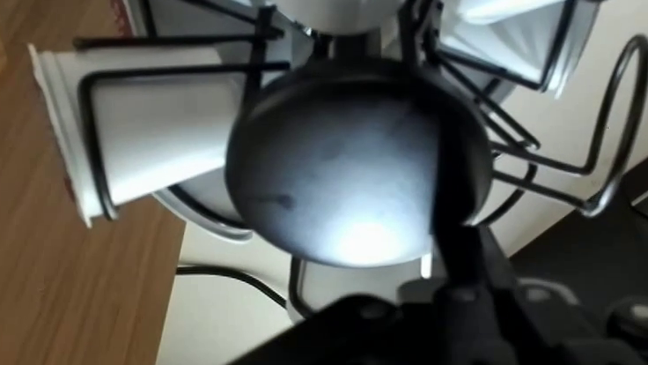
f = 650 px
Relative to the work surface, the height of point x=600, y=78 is 0.000 m.
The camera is 0.453 m above the work surface.
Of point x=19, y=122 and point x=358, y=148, point x=19, y=122 is lower.
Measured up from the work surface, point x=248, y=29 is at 0.298 m.
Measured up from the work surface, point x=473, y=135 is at 0.339 m.
